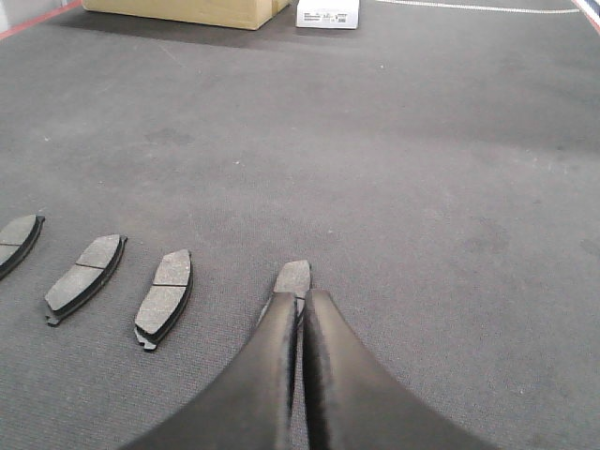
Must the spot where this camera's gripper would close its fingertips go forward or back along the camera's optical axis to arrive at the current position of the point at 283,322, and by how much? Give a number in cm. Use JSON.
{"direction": "back", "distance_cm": 1.9}

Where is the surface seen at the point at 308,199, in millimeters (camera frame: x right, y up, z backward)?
(13, 13, -552)

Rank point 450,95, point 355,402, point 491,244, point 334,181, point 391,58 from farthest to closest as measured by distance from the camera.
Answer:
1. point 391,58
2. point 450,95
3. point 334,181
4. point 491,244
5. point 355,402

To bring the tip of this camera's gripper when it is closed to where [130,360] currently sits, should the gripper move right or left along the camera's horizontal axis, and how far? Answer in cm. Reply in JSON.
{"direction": "left", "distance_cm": 13.6}

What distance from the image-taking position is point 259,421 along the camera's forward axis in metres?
0.064

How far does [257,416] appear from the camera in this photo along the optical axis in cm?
6.5

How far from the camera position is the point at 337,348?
0.287 ft

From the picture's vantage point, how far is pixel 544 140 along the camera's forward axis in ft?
2.210

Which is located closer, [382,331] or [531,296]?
[382,331]

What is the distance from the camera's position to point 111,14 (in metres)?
1.126

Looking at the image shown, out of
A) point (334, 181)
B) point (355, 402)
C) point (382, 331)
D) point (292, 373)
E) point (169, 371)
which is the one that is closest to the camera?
point (355, 402)

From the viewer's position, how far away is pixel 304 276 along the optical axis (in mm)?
436

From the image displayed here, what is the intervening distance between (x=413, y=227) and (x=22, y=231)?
0.416m

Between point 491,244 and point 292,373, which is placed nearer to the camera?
point 292,373

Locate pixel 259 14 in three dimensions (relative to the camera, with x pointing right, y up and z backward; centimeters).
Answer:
(-8.5, 43.7, -103.2)

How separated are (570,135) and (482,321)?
417 millimetres

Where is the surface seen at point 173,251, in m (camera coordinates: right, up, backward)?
(-0.128, -0.043, -0.479)

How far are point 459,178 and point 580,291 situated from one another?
0.200 m

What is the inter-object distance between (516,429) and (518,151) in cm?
42.0

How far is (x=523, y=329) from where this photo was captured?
0.406 meters

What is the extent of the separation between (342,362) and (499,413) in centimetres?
32.6

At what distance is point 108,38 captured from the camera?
0.992 metres

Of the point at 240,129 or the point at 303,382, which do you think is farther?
the point at 240,129

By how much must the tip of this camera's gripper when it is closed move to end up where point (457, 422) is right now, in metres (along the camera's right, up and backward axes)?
(0.118, -0.126, -0.221)

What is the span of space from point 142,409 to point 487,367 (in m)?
0.273

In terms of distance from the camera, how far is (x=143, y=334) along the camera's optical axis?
1.283ft

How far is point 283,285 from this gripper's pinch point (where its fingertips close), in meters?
0.308
